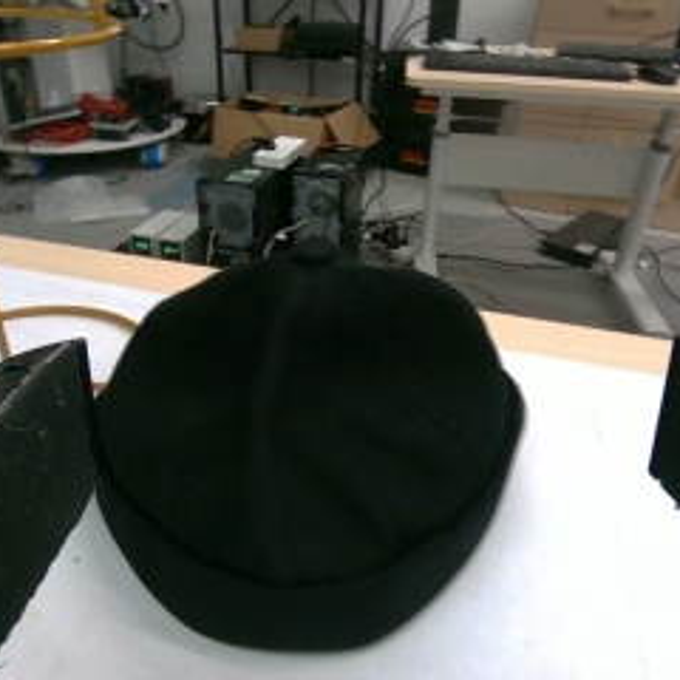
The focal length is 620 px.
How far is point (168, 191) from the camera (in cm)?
259.6
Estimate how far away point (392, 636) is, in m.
0.218
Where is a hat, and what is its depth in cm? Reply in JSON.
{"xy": [310, 412], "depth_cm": 22.4}
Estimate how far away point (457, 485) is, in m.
0.229
